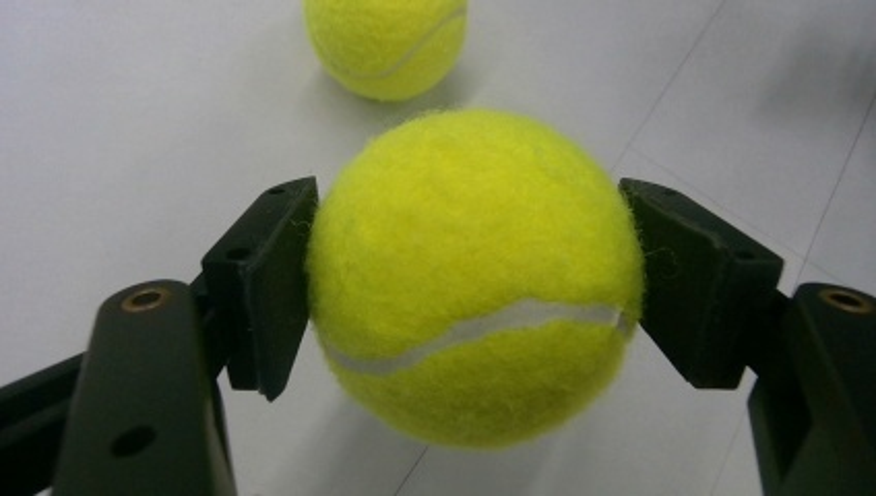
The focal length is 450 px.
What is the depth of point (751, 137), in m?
0.225
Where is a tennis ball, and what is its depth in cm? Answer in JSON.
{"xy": [476, 253], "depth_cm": 7.5}
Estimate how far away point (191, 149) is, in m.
0.189
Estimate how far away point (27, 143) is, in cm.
18.3
